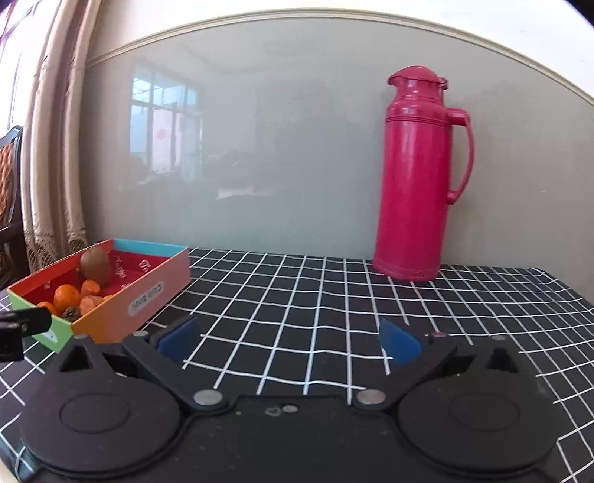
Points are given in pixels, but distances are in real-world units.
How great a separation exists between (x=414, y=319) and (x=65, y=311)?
42.8 centimetres

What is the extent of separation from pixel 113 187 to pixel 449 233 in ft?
2.739

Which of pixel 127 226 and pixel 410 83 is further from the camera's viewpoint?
pixel 127 226

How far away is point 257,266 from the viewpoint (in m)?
0.495

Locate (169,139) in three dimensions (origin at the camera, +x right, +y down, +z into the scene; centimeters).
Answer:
(-28.4, -26.2, 56.2)

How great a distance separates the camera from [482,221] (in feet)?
1.666

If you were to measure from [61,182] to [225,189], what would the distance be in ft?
1.621

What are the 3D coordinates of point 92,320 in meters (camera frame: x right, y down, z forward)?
(-0.185, 0.063, 0.202)

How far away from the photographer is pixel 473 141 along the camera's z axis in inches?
14.09

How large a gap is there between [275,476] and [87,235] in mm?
888

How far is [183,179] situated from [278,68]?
0.324 metres

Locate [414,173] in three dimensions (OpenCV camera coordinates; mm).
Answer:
(201, -129, 409)

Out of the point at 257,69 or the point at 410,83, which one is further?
the point at 257,69

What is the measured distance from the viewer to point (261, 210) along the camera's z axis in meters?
0.578

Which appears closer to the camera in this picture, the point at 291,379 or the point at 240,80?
the point at 291,379

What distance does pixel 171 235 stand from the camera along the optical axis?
2.055 ft

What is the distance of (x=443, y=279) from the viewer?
0.453 m

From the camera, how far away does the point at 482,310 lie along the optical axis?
1.106 ft

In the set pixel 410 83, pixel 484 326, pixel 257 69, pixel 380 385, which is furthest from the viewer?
pixel 257 69

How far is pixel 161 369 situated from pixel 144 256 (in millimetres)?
407

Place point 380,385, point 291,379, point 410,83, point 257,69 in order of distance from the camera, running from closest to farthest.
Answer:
point 380,385 → point 291,379 → point 410,83 → point 257,69

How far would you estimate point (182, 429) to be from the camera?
0.045m

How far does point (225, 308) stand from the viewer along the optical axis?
34.7 cm
